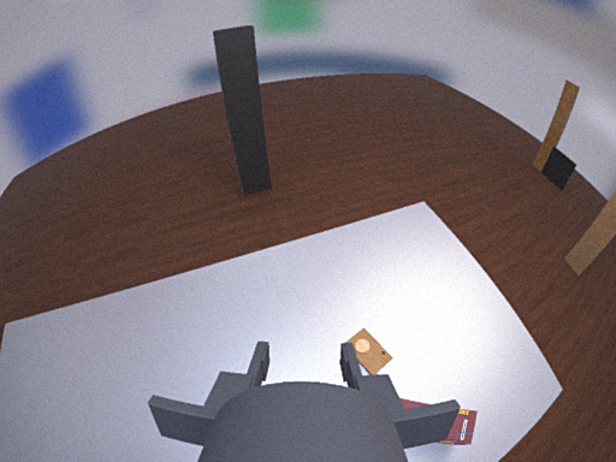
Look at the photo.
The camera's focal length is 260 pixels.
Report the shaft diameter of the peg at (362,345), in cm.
2.6
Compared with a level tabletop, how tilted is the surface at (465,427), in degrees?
0
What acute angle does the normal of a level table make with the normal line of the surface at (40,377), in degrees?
0
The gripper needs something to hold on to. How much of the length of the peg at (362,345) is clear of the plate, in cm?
0.6
